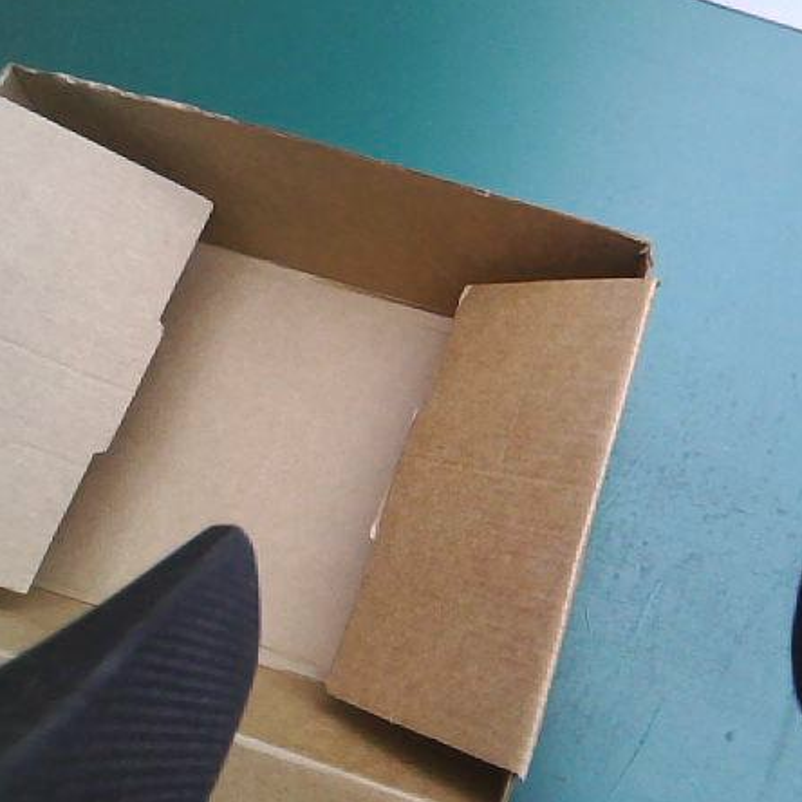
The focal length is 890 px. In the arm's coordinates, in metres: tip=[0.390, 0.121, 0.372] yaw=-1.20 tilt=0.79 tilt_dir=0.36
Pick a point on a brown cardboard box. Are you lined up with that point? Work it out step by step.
Brown cardboard box: at (367, 367)
Spot straight below the gripper: (506, 695)
Gap right in the picture ≈ -0.071 m
Gap up in the picture ≈ 0.159 m
Picture right, in the arm's axes = (cos(yaw), sin(yaw)) = (cos(-1.20), sin(-1.20)) = (0.362, -0.932)
Picture up, in the arm's axes = (-sin(yaw), cos(yaw)) = (0.932, 0.362)
Move = gap right · picture right + gap up · picture up = -0.071 · (0.362, -0.932) + 0.159 · (0.932, 0.362) = (0.122, 0.124) m
Target = tip + move = (0.390, 0.121) + (0.122, 0.124) = (0.512, 0.245) m
Length of the move = √(0.122² + 0.124²) = 0.174 m
Lined up (within 0.02 m)? 0.174 ≥ 0.02, so no
